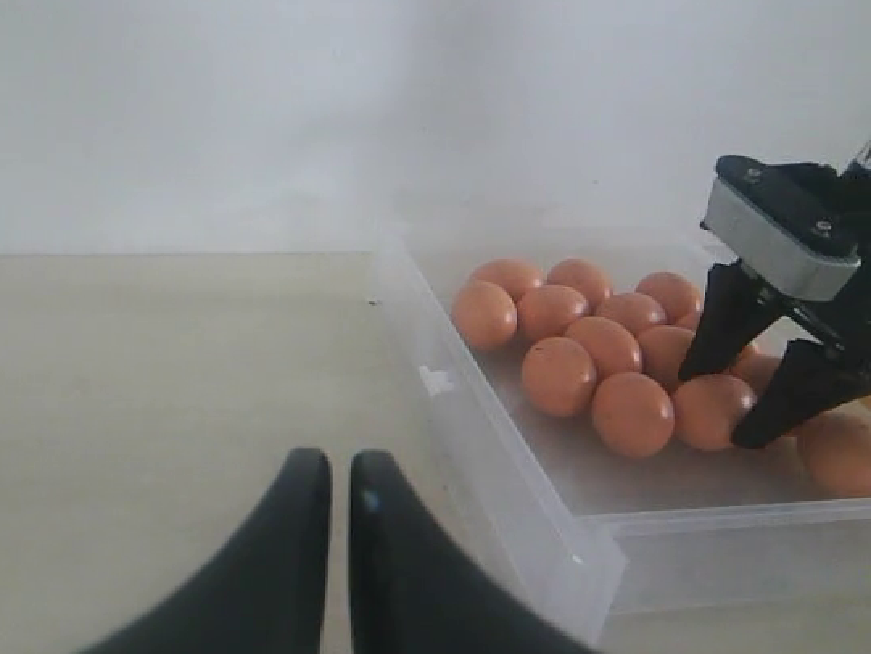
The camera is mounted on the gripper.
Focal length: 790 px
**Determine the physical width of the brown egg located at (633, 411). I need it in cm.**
I'd say 4.1 centimeters.

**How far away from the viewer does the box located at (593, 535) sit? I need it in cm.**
It's 28.2 centimeters away.

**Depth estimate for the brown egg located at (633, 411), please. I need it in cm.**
Depth: 40.8 centimeters.

